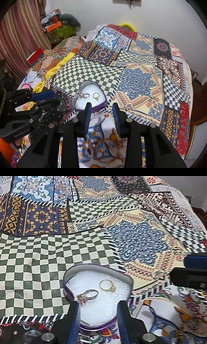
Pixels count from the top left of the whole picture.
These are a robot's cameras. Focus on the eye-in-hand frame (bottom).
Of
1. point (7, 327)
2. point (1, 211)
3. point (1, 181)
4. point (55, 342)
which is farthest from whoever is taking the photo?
point (1, 181)

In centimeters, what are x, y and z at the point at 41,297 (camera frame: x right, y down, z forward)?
(-9.3, 5.6, 23.3)

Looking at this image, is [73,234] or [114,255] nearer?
[114,255]

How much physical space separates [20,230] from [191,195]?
2024 mm

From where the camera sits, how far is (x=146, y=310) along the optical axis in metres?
0.220

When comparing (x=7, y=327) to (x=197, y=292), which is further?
(x=197, y=292)

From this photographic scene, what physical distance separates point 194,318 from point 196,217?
1.679 ft

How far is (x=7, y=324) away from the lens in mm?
187

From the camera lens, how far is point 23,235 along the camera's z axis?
327mm

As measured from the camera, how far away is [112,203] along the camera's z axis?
1.566ft

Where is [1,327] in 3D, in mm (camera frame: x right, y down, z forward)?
(-140, 93, 184)

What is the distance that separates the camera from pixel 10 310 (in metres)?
0.200

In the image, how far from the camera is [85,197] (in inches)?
19.38

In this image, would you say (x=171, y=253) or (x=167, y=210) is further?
(x=167, y=210)

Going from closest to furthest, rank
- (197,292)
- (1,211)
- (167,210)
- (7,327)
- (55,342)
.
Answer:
(55,342) → (7,327) → (197,292) → (1,211) → (167,210)

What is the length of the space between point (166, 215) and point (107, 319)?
430mm

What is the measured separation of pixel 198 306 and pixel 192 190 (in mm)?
1942

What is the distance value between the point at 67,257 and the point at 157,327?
185 millimetres

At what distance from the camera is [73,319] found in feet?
0.307

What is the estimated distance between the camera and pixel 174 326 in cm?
19.1

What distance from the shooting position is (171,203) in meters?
0.595

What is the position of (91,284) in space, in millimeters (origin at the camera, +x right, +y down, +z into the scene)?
(-17, 35, 234)

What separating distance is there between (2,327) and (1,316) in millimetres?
17
